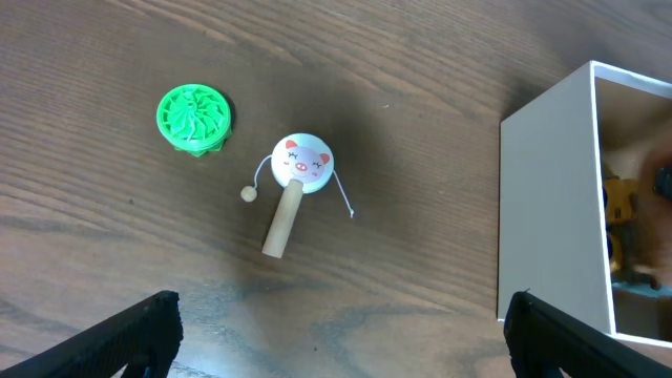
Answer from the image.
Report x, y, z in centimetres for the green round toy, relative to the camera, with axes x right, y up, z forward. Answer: (-10.6, 5.7, 24.7)
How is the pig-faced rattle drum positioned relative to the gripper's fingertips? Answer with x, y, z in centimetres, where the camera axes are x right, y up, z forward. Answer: (-2.8, 5.9, 17.7)
